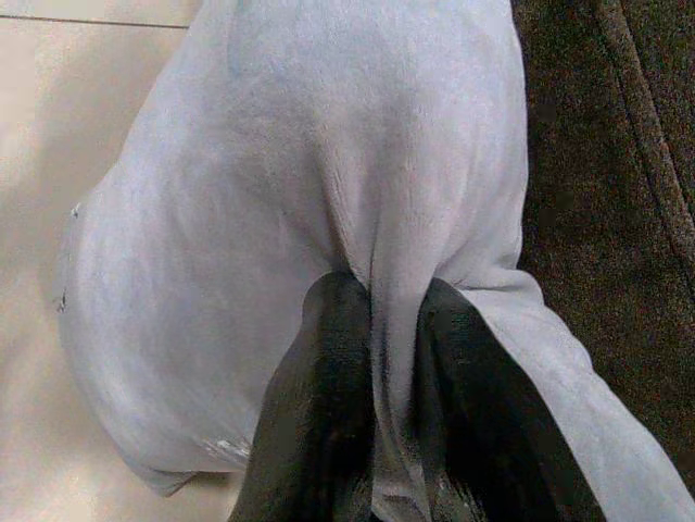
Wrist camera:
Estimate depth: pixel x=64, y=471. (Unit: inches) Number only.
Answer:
12.9
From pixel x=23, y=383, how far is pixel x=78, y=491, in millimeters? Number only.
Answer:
92
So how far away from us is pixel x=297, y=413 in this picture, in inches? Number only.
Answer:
2.4
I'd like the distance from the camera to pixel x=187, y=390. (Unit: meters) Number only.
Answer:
0.150
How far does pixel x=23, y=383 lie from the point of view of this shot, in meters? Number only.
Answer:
0.338
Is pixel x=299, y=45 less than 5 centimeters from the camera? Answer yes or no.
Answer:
no
